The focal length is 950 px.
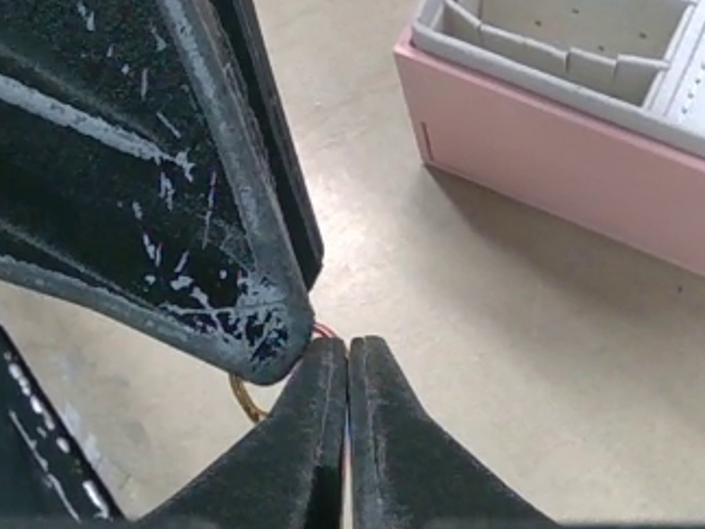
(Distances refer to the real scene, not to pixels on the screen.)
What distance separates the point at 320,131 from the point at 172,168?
217 millimetres

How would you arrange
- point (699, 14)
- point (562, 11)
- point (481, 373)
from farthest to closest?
point (481, 373) > point (562, 11) > point (699, 14)

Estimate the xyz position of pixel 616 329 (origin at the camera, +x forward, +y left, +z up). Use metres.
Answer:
(0.296, -0.083, -0.020)

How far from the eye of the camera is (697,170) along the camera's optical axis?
0.745 feet

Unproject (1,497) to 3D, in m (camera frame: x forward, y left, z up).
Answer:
(0.312, 0.116, -0.077)

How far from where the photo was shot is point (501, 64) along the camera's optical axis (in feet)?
0.770

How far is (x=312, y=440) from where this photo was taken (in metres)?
0.099

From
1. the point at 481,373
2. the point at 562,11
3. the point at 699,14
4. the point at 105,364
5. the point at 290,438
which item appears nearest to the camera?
the point at 290,438

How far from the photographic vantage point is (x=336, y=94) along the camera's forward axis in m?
0.336

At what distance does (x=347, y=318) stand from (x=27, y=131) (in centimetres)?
20.3

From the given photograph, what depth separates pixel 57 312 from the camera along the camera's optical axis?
33.1cm

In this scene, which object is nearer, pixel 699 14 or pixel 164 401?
pixel 699 14

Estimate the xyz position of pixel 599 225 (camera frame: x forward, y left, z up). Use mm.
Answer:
(294, -77, 12)

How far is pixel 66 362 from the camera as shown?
325 millimetres

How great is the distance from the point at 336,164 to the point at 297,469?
244 millimetres

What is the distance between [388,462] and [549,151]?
18.3 centimetres

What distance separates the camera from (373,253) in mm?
317

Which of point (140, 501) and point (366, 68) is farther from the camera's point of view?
point (366, 68)

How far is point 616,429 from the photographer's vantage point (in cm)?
28.7

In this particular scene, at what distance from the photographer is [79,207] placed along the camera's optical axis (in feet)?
0.398

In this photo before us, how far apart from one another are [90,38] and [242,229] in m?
0.030

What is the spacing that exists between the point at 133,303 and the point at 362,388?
1.31 inches

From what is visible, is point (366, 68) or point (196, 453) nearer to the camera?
point (196, 453)
